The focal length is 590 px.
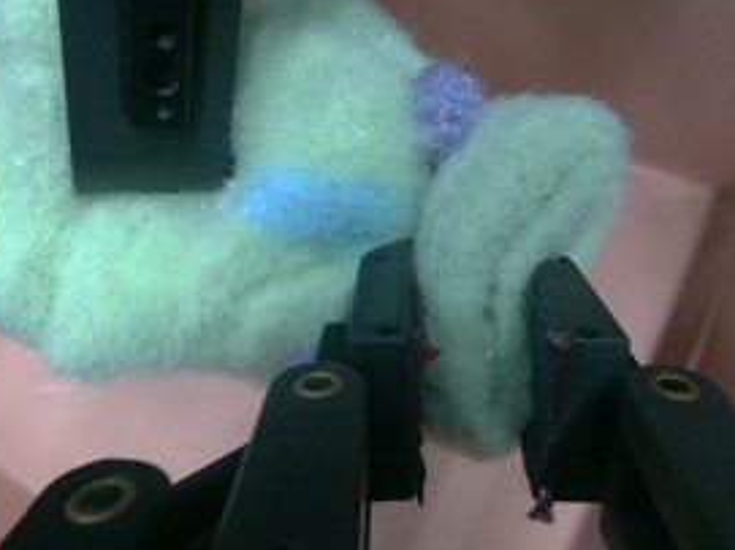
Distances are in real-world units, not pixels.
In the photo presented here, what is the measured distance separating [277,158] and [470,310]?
3.6 centimetres

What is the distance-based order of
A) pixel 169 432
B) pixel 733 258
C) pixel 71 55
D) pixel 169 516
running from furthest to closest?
pixel 169 432, pixel 733 258, pixel 71 55, pixel 169 516

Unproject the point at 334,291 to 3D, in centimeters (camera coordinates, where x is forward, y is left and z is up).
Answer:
(9.1, 0.5, -0.2)

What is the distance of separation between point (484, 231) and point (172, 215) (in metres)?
0.046

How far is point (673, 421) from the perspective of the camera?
0.063m

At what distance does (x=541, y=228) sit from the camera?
0.290ft

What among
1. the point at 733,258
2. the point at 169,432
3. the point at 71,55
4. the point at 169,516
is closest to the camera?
the point at 169,516

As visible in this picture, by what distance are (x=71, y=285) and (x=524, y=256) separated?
75 millimetres

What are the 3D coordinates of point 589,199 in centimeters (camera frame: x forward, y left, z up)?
(8.9, -3.5, 1.2)

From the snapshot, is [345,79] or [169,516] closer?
[169,516]

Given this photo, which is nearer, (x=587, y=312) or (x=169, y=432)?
(x=587, y=312)

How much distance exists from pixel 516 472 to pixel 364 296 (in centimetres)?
9.9

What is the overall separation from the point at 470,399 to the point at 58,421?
0.565ft

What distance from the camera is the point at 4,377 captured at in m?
0.218

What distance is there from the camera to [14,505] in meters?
0.193

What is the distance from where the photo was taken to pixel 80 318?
0.333 feet

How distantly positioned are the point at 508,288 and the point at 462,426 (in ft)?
0.073

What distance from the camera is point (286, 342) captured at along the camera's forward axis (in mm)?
90

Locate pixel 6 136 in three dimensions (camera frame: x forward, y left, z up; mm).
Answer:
(98, 58, 22)

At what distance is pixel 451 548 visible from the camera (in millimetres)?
158

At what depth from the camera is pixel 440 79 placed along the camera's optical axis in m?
0.094

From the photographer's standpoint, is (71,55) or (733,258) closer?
(71,55)

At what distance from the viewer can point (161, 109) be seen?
0.263ft
